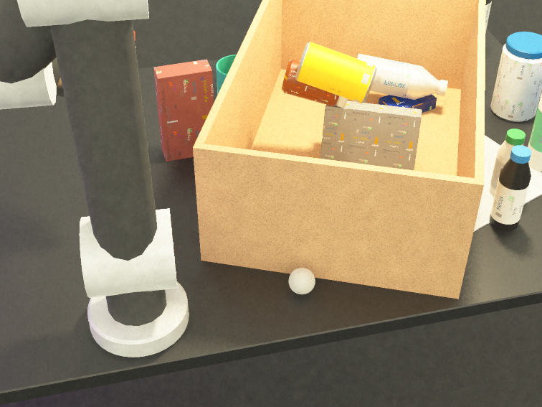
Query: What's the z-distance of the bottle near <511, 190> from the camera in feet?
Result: 4.2
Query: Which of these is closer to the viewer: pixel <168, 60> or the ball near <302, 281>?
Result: ball near <302, 281>
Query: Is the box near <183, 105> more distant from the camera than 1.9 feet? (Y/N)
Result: Y
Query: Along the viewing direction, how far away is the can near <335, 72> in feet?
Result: 4.2
